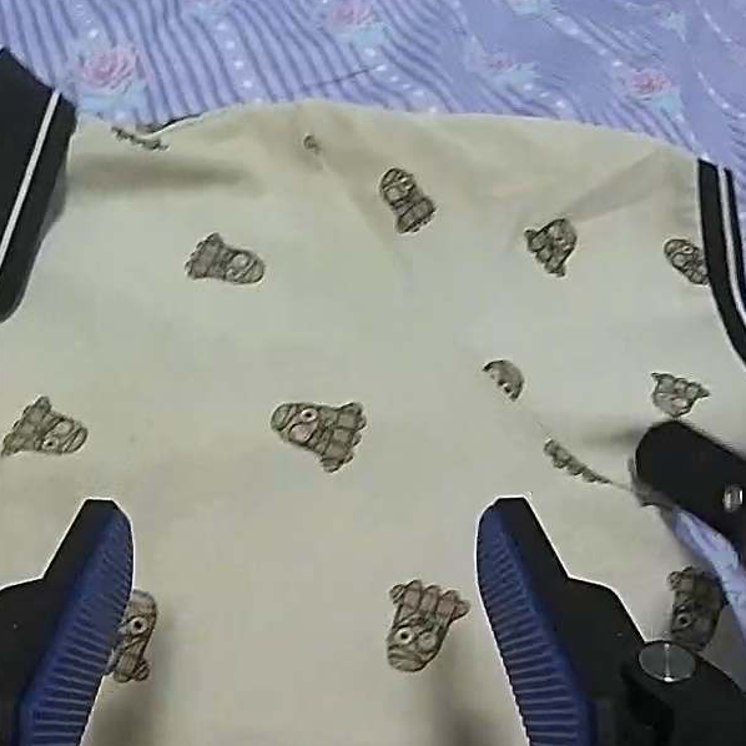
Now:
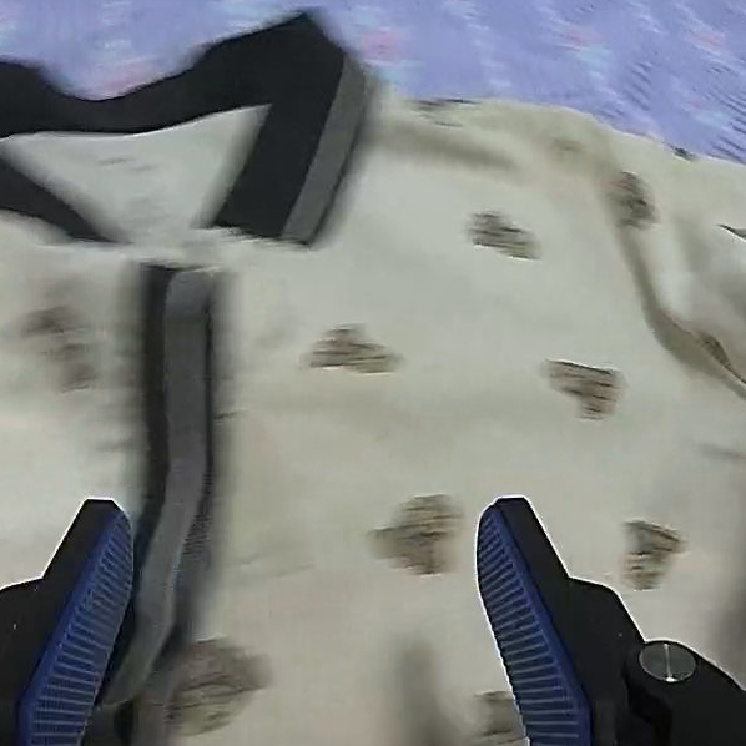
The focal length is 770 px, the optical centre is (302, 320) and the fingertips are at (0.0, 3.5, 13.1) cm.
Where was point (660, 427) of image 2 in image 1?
[418, 469]
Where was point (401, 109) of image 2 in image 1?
[105, 141]
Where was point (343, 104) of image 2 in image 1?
[46, 148]
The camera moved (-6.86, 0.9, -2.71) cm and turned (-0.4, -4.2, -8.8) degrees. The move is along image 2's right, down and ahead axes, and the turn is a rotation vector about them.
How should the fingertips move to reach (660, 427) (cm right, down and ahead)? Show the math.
In image 1: (418, 469)
Lens distortion: too large to triangulate
Estimated depth ≈ 21.0 cm
Right of the camera ≈ 10.7 cm
Down from the camera ≈ 3.2 cm
Offset = (right, down, depth) − fingertips = (10.7, 3.2, 21.0) − (0.0, 3.5, 13.1) = (10.7, -0.3, 7.9) cm
Would closing now pinch that exact spot? no
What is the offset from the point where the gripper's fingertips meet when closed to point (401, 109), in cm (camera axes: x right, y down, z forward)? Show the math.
In image 1: (105, 141)
Lens distortion: small
With the camera's turn undone = (105, 141) rotated by (0.4, 4.2, 8.8) degrees = (193, 115)
Disparity in x = 193 − 401 = -208 px
Pixels from centre = 193 − 302 = -109 px
Depth = (focal length × move right − pixels from centre × move ahead) ÷ disparity = (770 × (-6.86) − (-109) × (-2.71)) ÷ (-208) = (-5282.2 − 295.39) ÷ (-208) = -5577.59 ÷ (-208) = 26.8 cm
Right of the camera ≈ 3.5 cm
Down from the camera ≈ -7.6 cm
Offset = (right, down, depth) − fingertips = (3.5, -7.6, 26.8) − (0.0, 3.5, 13.1) = (3.5, -11.1, 13.7) cm
Would closing now pinch that exact spot? no
